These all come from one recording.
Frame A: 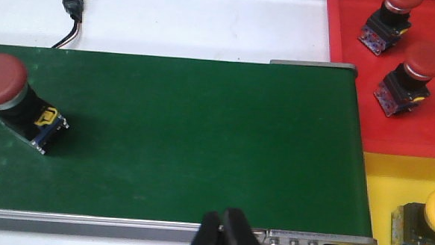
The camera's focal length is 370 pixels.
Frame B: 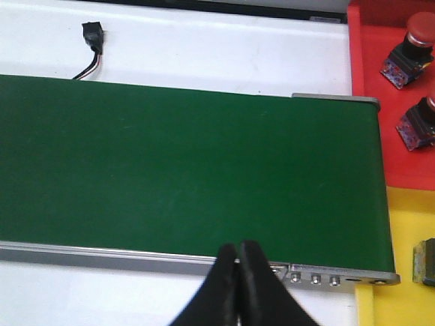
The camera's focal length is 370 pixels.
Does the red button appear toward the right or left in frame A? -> left
